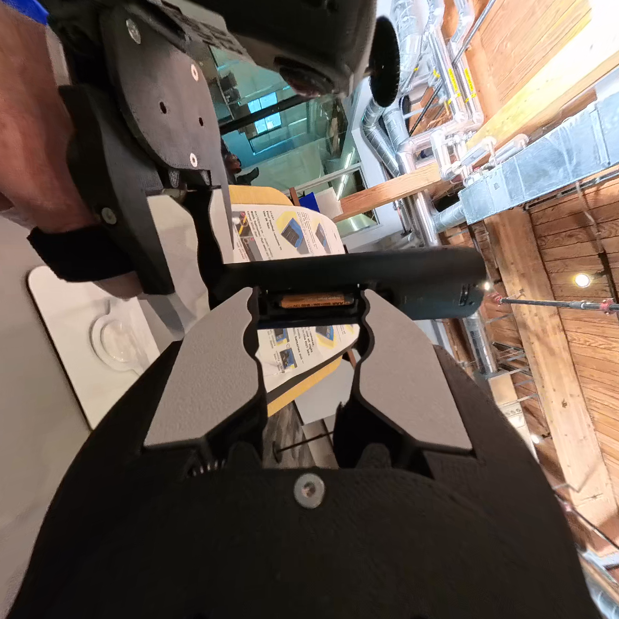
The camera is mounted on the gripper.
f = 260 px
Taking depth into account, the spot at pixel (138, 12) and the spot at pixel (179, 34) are 2.4 centimeters apart.
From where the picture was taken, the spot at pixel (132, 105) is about 8.8 centimeters away.
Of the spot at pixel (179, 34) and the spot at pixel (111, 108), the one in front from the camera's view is the spot at pixel (111, 108).
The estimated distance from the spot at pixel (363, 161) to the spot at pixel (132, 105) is 446.4 centimeters.
